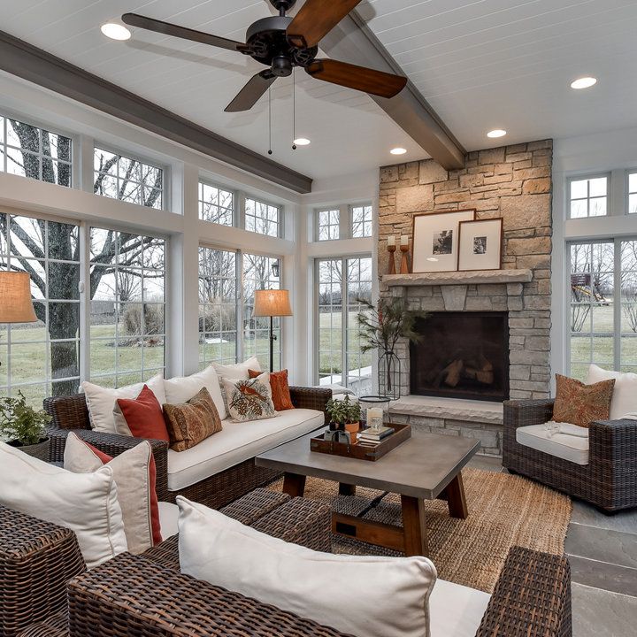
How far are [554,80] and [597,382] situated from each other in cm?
220

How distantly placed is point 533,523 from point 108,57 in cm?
390

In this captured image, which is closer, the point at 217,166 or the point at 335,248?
the point at 217,166

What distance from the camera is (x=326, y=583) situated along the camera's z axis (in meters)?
0.89

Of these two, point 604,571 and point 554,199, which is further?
point 554,199

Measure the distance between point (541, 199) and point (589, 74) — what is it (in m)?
1.49

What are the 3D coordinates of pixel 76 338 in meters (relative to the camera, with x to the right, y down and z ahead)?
(-1.83, 0.15, 3.68)

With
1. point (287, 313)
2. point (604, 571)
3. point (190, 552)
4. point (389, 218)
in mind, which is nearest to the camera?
point (190, 552)

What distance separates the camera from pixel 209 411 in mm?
3406

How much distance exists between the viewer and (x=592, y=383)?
375 cm

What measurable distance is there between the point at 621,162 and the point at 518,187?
0.88 metres

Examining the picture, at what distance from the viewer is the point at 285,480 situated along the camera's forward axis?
117 inches

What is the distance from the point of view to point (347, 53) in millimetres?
2701

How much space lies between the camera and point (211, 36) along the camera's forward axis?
2.06 metres

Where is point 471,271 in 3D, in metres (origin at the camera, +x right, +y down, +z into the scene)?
(1.52, -0.47, 4.82)

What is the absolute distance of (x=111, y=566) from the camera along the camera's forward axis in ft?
3.46

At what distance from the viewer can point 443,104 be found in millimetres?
3756

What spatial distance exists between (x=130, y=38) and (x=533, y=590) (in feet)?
10.5

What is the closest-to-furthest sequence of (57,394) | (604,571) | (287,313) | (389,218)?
(604,571) < (57,394) < (287,313) < (389,218)

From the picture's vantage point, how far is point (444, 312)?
5.17 meters

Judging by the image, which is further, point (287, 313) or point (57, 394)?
point (287, 313)

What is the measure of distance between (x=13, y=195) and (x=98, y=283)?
3.02 ft

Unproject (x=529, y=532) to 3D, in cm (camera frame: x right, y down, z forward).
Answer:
(124, 126, 287)
